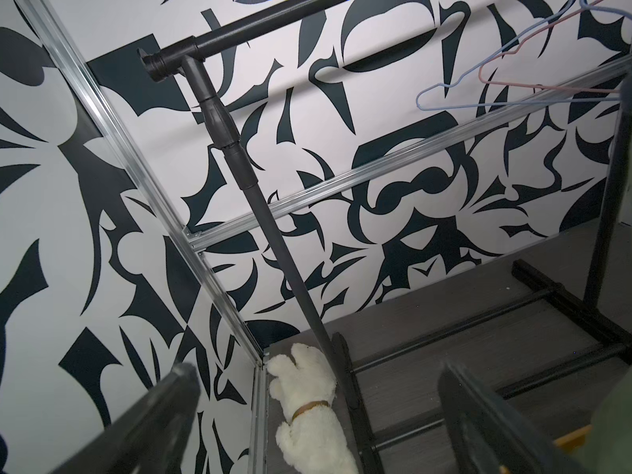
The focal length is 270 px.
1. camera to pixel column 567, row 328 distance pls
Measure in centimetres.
About 60.5 centimetres
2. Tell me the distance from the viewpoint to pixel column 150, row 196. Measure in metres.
About 0.576 metres
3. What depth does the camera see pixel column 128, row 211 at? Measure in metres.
About 0.508 metres
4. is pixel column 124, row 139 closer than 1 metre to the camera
Yes
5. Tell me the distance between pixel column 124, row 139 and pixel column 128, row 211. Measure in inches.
About 5.5 inches
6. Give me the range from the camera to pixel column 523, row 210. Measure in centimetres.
About 79.4 centimetres
